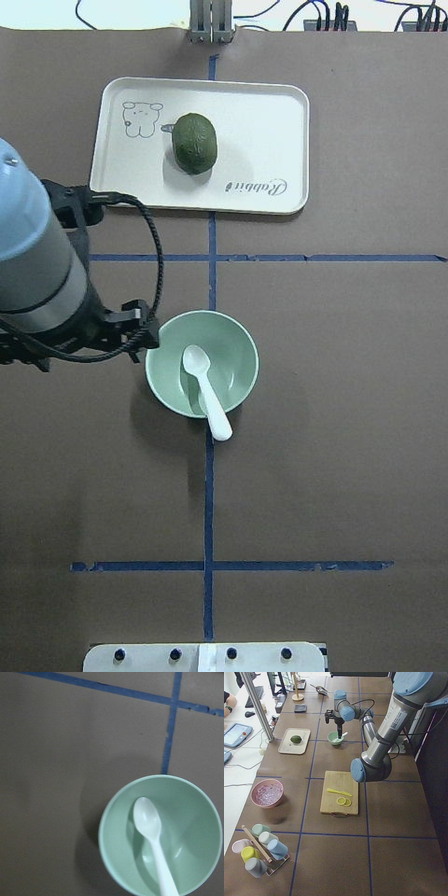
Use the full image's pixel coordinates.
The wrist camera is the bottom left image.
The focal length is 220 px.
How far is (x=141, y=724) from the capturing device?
0.937 feet

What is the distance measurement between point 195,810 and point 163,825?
0.153ft

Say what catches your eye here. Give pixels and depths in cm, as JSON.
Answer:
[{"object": "spoon", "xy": [149, 828], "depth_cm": 27.4}, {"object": "bowl", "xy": [194, 821], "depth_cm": 26.2}]

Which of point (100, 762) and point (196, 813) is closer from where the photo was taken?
point (196, 813)

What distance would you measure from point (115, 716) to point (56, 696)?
0.077 meters

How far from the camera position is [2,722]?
0.267 m

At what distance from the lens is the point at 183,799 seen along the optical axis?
25.6 centimetres

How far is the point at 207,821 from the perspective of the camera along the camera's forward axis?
0.250 metres

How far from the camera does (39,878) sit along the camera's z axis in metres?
0.272

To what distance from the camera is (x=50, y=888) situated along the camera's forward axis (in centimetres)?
27.3

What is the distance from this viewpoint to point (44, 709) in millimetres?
272

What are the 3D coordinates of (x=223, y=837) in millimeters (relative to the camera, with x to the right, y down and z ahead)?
(154, 73, 299)

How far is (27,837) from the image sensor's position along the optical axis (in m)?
0.271

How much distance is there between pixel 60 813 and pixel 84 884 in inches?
3.75

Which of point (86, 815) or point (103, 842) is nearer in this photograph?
point (103, 842)

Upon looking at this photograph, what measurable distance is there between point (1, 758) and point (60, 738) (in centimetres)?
7.6

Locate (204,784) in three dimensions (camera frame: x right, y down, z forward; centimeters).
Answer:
(12.6, 0.0, 29.5)
